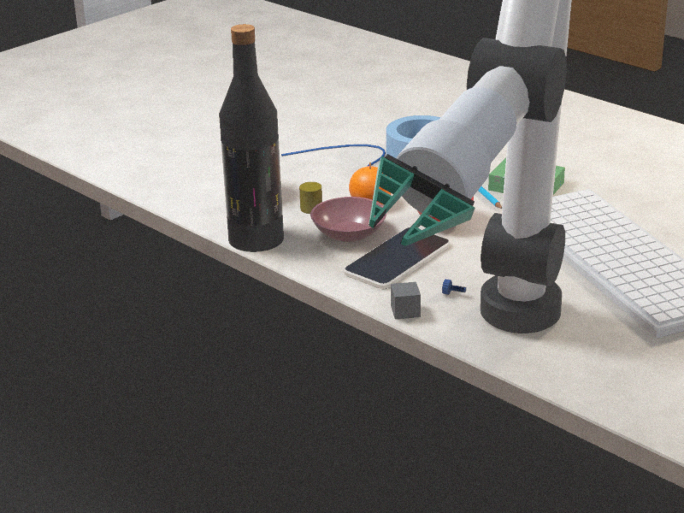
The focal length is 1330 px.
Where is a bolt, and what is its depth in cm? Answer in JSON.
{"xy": [450, 287], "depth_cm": 166.6}
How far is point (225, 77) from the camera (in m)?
2.350
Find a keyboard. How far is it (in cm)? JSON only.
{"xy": [622, 261], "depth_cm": 170.2}
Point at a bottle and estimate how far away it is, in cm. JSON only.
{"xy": [250, 153], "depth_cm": 171.4}
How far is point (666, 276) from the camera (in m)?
1.665
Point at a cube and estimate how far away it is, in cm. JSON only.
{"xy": [405, 300], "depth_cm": 161.4}
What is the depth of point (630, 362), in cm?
153.0
